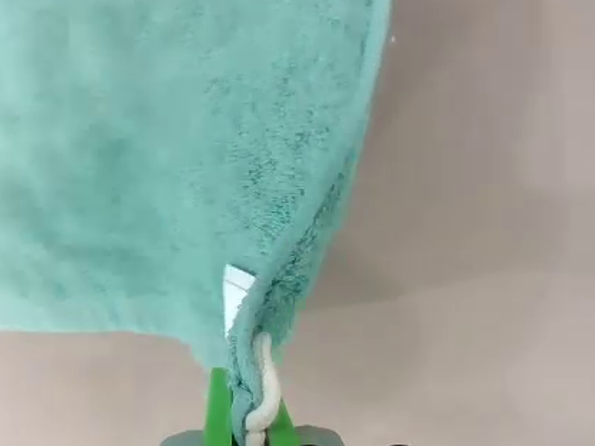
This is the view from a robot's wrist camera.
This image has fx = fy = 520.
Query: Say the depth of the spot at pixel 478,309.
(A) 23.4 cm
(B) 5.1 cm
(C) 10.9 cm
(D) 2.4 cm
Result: A
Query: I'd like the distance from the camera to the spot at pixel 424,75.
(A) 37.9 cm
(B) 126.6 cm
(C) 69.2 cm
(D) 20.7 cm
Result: D
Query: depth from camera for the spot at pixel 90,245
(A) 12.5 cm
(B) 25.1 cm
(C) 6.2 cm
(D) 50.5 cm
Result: B
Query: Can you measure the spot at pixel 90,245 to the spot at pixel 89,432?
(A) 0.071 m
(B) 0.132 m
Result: B
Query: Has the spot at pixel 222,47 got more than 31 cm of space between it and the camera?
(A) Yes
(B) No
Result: B
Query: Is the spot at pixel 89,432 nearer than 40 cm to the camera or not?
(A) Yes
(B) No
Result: A
